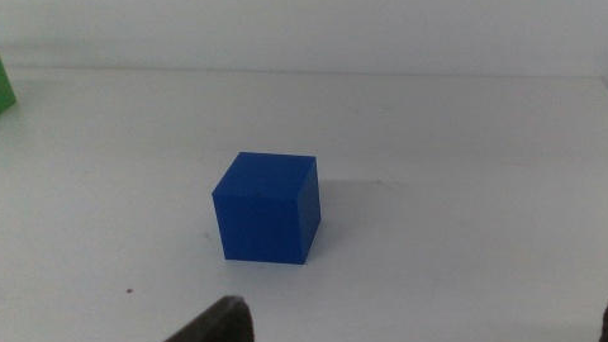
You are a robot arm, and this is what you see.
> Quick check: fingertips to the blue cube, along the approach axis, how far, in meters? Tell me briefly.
Looks like 0.212 m.
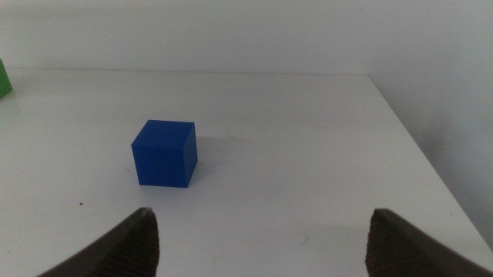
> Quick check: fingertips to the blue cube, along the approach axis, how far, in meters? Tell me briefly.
Looks like 0.217 m.
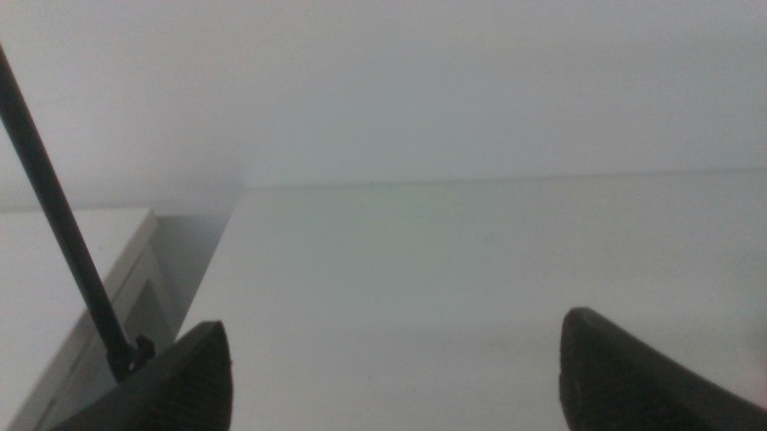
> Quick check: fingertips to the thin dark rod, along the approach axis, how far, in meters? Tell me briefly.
Looks like 0.308 m.
